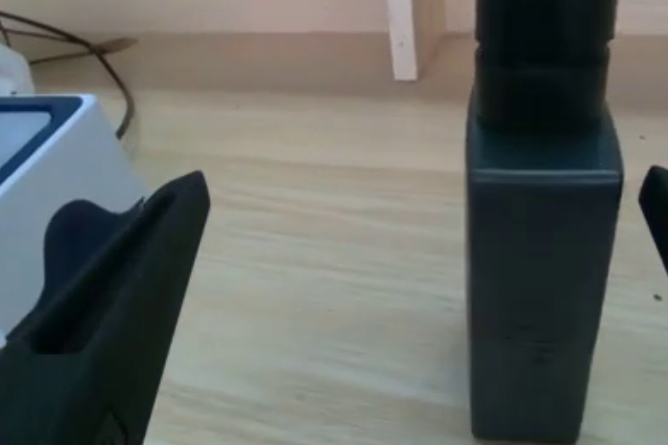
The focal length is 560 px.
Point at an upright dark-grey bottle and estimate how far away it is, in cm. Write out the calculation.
Location: (544, 245)
Opposite edges: (467, 193), (621, 193)
Size in pixels = 621 − 467 = 154 px
Actual size ≈ 3.1 cm
Depth = focal length × actual size / size in pixels = 560 × 3.1 / 154 = 11.3 cm
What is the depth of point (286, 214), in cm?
29.7
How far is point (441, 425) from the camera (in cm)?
18.6
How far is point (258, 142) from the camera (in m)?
0.368
